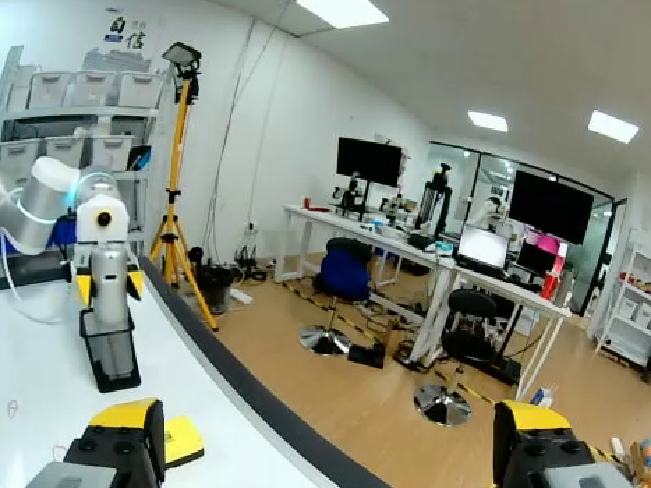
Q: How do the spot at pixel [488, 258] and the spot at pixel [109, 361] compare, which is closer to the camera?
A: the spot at pixel [109, 361]
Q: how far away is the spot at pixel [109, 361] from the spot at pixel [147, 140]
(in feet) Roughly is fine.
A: about 7 feet
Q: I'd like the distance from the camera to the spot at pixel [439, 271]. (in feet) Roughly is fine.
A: about 6 feet
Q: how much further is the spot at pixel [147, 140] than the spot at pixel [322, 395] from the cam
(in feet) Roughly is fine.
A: about 1 foot
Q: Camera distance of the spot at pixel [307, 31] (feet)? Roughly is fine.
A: about 8 feet
